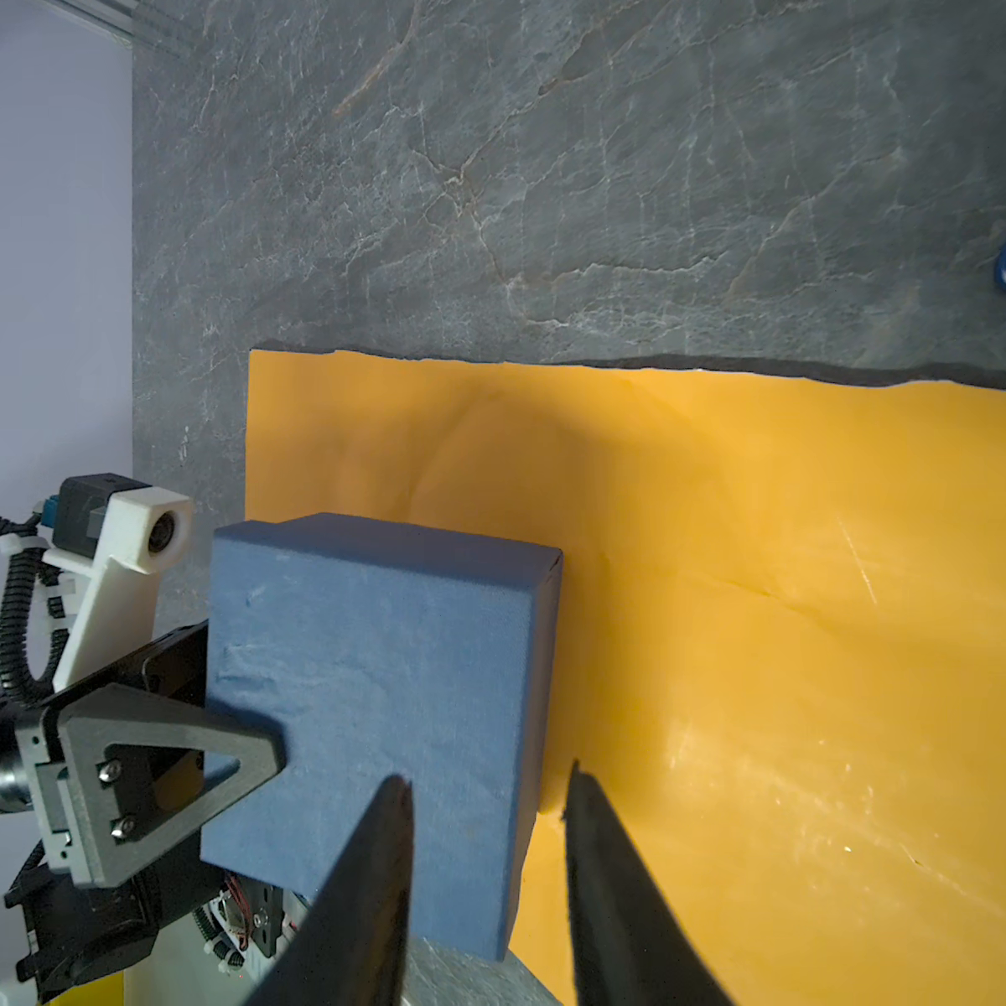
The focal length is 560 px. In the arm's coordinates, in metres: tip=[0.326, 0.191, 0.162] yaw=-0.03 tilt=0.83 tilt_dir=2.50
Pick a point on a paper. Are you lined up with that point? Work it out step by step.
Paper: at (916, 693)
Spot straight below the gripper: (755, 621)
Offset right in the image: about 0.047 m
Offset up in the image: about -0.014 m
Image right, in the arm's axes = (cos(yaw), sin(yaw)) = (cos(-0.03), sin(-0.03)) = (1.000, -0.030)
Image up, in the arm's axes = (-sin(yaw), cos(yaw)) = (0.030, 1.000)
Move = offset right * image right + offset up * image up = 0.047 * (1.000, -0.030) + (-0.014) * (0.030, 1.000) = (0.047, -0.015) m
Goal = tip + move = (0.326, 0.191) + (0.047, -0.015) = (0.373, 0.176) m
Length of the move = sqrt(0.047^2 + (-0.015)^2) = 0.049 m
Lined up (within 0.02 m)? 0.049 >= 0.02, so no
